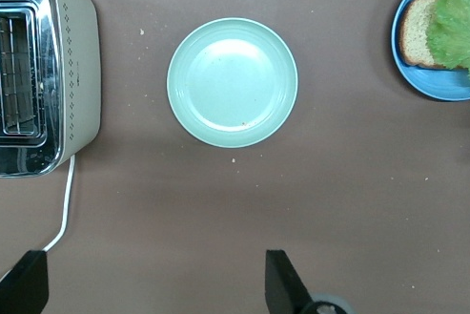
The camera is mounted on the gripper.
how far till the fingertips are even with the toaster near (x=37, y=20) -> 26.0 cm
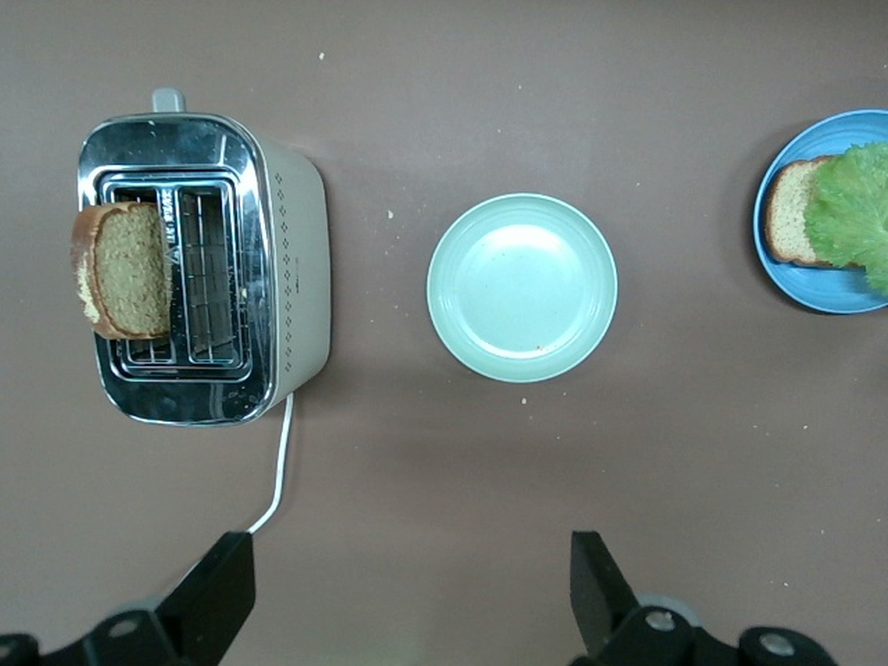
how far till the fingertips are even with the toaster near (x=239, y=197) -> 26.0 cm
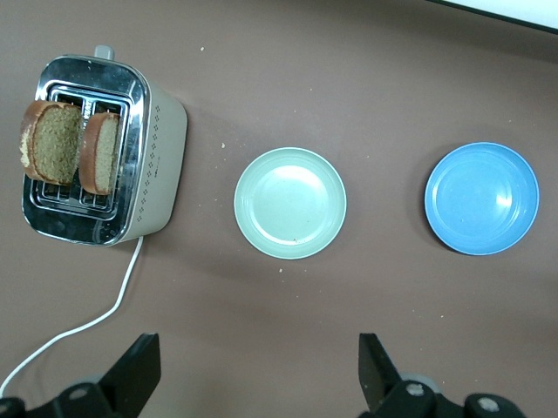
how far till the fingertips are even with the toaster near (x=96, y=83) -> 29.1 cm
